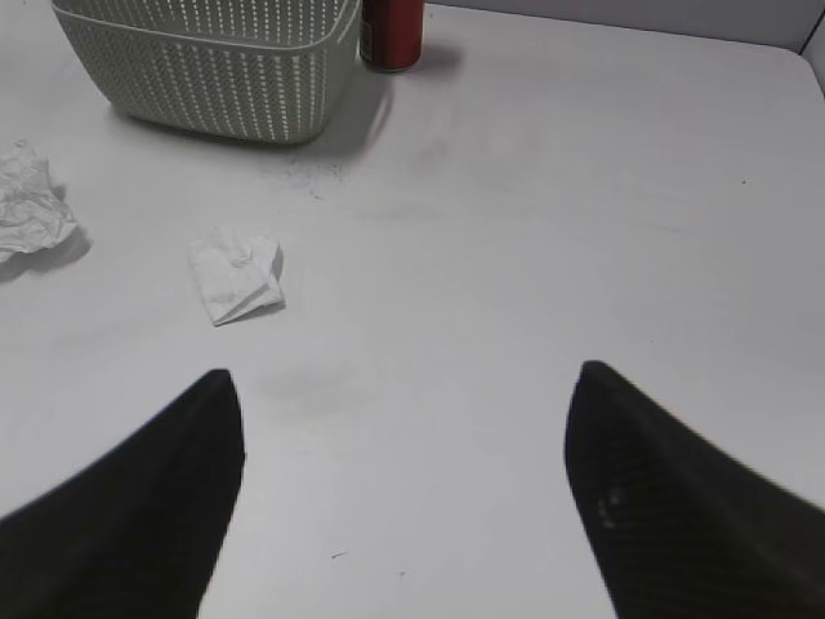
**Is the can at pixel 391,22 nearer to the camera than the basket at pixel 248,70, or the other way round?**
the basket

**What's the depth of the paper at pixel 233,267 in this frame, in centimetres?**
40.0 cm

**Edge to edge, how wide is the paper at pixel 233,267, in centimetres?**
5.1 cm

